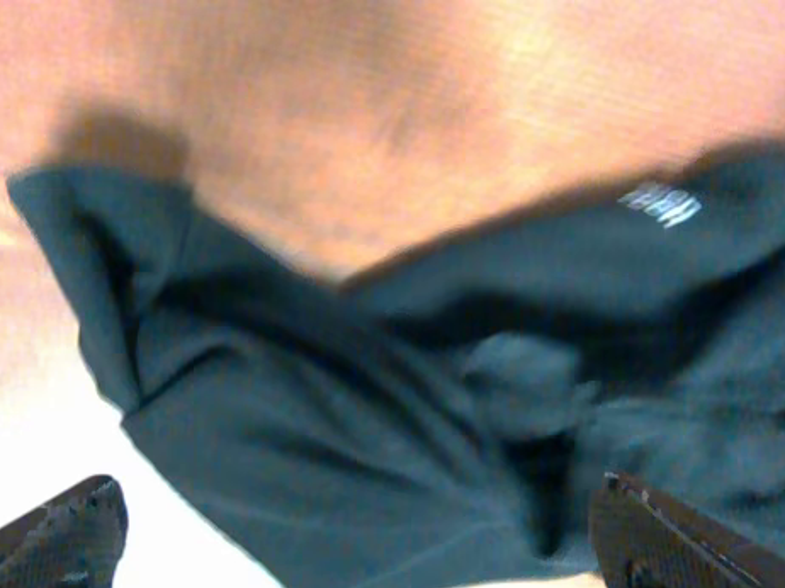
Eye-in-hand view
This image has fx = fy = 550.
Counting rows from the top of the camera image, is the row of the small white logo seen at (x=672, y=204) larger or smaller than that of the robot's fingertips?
The row number is smaller for the small white logo seen at (x=672, y=204).

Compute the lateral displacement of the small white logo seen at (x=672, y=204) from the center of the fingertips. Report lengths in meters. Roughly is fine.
Around 0.15 meters right.

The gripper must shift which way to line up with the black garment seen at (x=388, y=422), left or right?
I'd say right.

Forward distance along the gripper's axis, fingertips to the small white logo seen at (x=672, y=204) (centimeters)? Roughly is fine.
Roughly 19 centimeters.

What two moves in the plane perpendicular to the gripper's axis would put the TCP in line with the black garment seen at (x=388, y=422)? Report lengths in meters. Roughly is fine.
Go 0.01 meters right and 0.07 meters down.

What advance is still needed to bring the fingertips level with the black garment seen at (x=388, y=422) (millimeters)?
Approximately 114 millimeters.

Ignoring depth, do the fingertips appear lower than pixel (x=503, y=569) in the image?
No.

